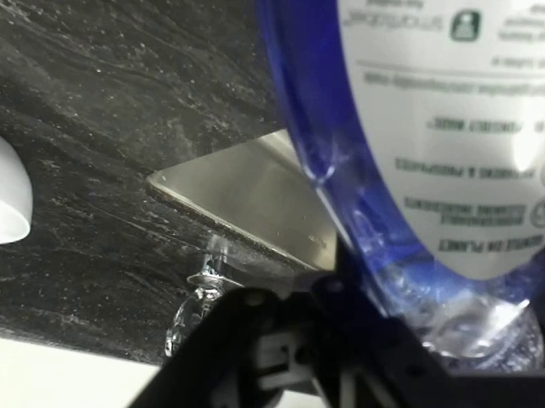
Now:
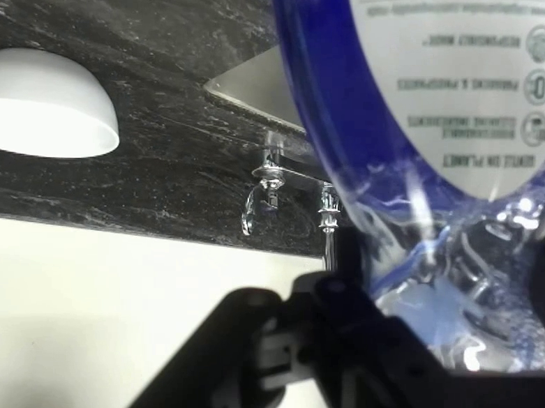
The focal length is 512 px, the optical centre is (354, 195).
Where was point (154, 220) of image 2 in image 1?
[58, 325]
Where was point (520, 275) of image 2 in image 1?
moved
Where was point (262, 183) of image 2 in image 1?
[197, 293]
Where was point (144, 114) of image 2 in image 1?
[71, 201]
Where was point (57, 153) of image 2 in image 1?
out of view
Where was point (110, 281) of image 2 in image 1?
out of view
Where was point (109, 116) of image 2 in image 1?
[23, 199]
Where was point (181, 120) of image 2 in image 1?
[113, 212]
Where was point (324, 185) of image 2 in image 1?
hidden
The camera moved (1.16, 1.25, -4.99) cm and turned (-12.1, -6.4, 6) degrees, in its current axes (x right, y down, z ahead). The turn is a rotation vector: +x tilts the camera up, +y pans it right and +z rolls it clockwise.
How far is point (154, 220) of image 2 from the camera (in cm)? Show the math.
In image 1: (58, 325)
Lens distortion: small
With the camera's turn undone = (58, 325) rotated by (12.1, 6.4, -6) degrees = (147, 235)
Shift in y = 235 − 220 = 15 px
Pixels from centre = 235 − 195 = 40 px
Depth = (focal length × move down − pixels from centre × move ahead) / shift = (512 × 1.25 − 40 × (-4.99)) / 15 = (640 − (-199.6)) / 15 = 839.6 / 15 = 56.0 cm
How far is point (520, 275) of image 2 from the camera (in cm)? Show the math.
In image 1: it moved, so can't triangulate
Depth ≈ 14.9 cm
